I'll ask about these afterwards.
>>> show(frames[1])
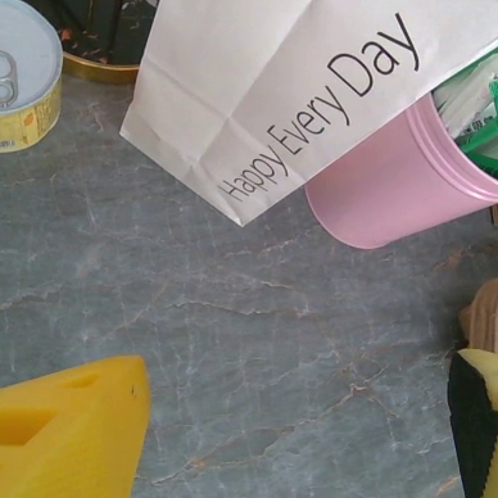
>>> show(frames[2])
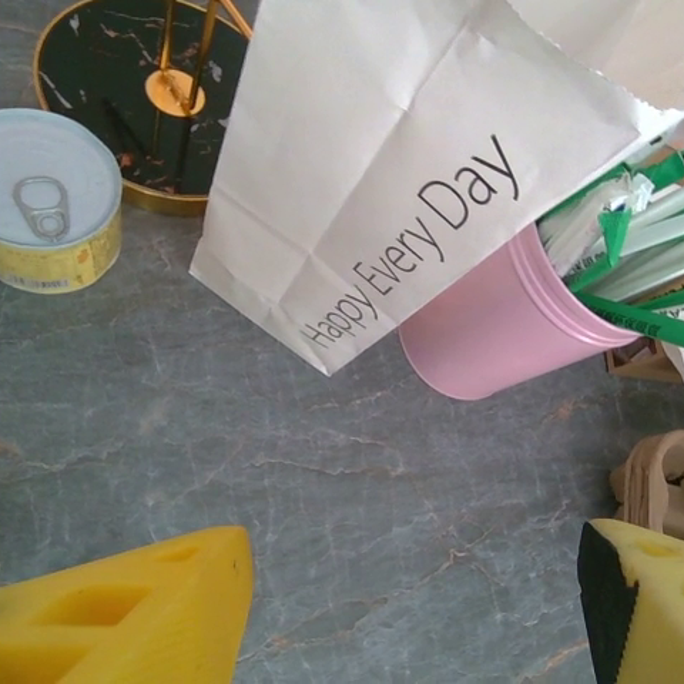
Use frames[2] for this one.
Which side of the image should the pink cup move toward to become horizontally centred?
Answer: left
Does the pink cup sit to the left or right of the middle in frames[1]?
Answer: right
